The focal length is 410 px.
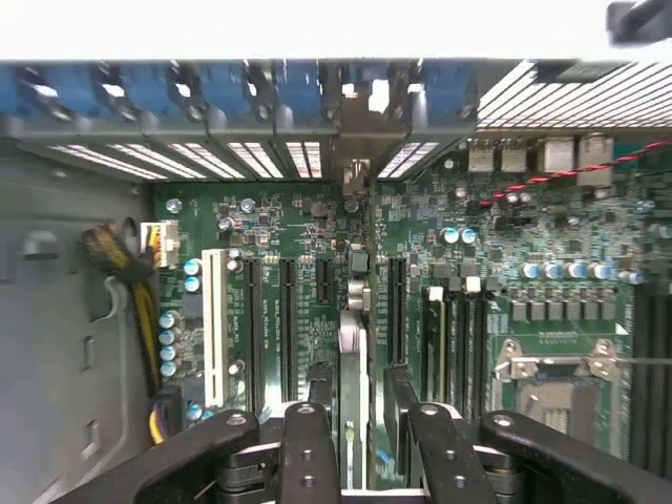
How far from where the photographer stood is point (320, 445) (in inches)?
3.45

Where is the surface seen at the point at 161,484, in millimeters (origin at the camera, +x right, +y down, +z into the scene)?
(-33, 43, 77)

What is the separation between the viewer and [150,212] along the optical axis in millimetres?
235

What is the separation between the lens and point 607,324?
0.791ft

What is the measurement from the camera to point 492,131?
0.659ft

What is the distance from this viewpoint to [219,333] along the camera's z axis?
0.740ft

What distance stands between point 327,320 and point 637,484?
0.574ft

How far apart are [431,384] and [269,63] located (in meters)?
0.192

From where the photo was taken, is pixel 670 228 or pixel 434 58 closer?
pixel 434 58

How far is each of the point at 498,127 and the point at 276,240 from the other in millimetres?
129

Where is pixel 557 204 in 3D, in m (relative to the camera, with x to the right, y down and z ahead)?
(0.128, -0.031, 0.237)

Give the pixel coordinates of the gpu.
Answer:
(355, 361)

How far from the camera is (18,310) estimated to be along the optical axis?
0.460 ft

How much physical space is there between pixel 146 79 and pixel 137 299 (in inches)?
5.41

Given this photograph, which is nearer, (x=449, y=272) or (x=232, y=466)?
(x=232, y=466)

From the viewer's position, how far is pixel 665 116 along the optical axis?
176mm

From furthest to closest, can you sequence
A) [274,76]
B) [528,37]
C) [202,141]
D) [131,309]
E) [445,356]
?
[445,356], [131,309], [202,141], [274,76], [528,37]

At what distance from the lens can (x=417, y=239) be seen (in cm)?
23.7

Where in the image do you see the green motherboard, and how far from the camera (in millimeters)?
(306,225), 236 millimeters
